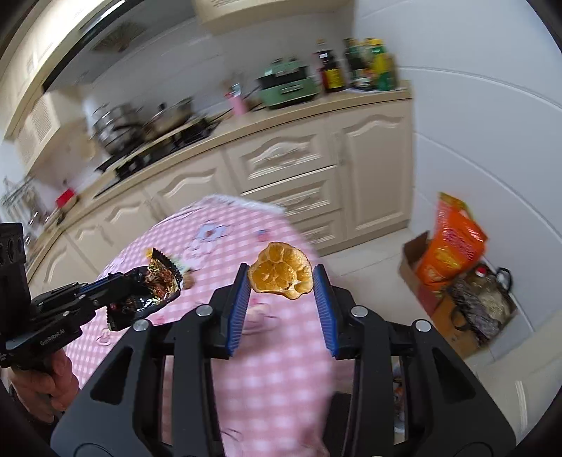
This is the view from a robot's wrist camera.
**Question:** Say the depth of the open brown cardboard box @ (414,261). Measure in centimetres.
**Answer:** 89.1 centimetres

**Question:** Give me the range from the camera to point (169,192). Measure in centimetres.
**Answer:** 83.9 centimetres

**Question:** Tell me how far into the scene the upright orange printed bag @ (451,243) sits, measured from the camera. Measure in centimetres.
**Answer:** 64.6 centimetres

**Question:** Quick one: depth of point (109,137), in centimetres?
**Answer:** 82.5 centimetres

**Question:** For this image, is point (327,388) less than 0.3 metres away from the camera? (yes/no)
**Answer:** yes

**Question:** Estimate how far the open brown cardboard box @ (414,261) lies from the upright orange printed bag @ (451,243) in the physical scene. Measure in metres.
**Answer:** 0.271 metres

